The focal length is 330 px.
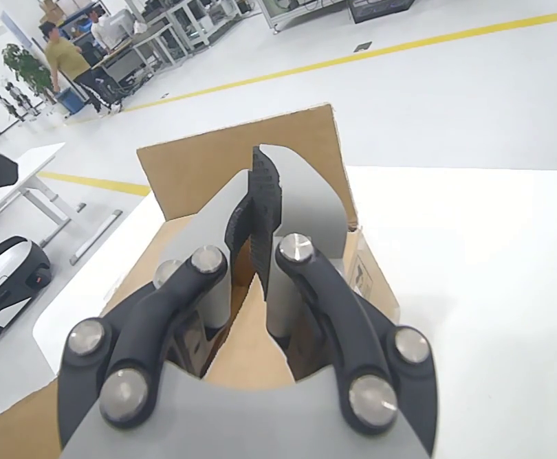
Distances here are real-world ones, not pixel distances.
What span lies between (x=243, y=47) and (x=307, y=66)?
167.7cm

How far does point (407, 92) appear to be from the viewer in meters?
1.749

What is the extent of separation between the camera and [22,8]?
388.4 centimetres

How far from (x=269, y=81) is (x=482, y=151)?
1965 mm

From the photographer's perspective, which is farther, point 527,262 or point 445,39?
point 445,39

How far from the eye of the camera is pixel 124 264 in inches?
30.11

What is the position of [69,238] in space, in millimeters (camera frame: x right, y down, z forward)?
(-1536, 71, 2343)

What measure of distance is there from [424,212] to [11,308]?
245.6 cm

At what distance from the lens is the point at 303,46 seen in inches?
113.63

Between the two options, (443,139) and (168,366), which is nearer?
(168,366)

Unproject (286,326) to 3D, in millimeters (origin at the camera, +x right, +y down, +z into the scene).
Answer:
(2, 26, 97)

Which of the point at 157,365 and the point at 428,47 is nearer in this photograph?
the point at 157,365

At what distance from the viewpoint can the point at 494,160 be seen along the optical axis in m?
1.234

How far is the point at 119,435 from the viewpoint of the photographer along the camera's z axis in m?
0.056

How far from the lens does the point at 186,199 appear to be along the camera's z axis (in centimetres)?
44.4

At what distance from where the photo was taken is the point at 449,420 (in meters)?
0.339

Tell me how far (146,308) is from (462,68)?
2067 millimetres
